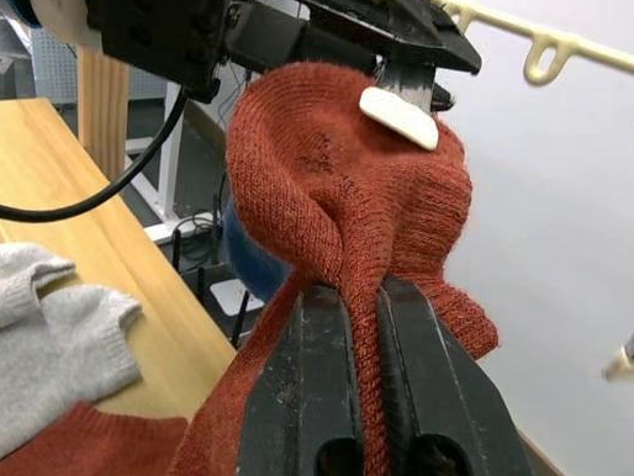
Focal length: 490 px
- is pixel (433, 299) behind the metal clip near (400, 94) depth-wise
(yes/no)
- No.
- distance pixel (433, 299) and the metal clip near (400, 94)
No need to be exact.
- 6 centimetres.
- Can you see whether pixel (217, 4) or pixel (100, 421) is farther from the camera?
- Pixel (100, 421).
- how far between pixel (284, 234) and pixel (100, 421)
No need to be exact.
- 24 centimetres.
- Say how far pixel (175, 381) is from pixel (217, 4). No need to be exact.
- 25 centimetres.
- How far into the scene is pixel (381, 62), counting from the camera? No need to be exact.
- 14 centimetres.
